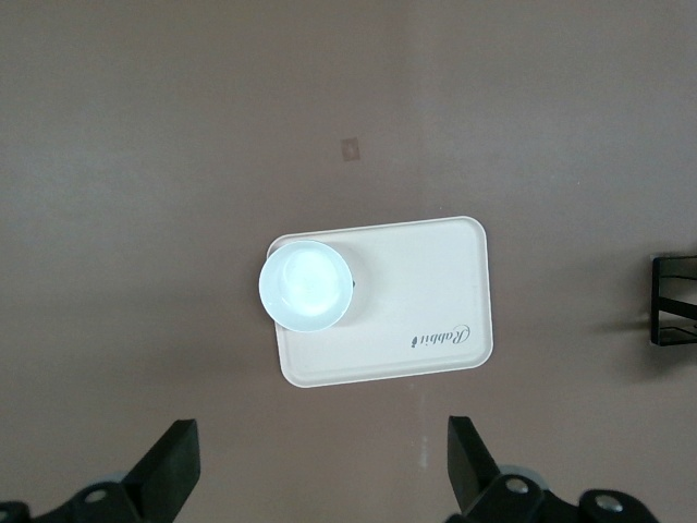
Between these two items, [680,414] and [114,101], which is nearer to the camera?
[114,101]

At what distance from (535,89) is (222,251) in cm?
48.3

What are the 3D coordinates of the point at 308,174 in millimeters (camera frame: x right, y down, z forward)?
(-59, -124, 576)

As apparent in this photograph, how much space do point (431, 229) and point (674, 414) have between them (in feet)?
1.558

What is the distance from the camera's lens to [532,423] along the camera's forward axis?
632 mm

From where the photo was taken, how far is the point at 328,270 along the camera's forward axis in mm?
571

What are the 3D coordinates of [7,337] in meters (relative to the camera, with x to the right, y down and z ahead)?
(-0.482, 0.099, 0.585)

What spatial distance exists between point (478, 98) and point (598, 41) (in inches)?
7.11

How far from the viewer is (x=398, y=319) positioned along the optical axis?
1.982 ft

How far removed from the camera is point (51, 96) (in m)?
0.550

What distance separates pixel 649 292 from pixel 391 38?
51.8 centimetres

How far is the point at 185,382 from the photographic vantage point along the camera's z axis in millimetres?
603

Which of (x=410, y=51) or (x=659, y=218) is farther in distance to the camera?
(x=659, y=218)

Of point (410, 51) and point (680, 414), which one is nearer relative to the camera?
point (410, 51)

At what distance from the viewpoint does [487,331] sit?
2.003 ft

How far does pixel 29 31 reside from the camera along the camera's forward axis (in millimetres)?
540

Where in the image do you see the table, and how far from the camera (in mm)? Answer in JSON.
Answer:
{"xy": [323, 481], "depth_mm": 629}

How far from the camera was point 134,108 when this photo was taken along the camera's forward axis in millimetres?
556
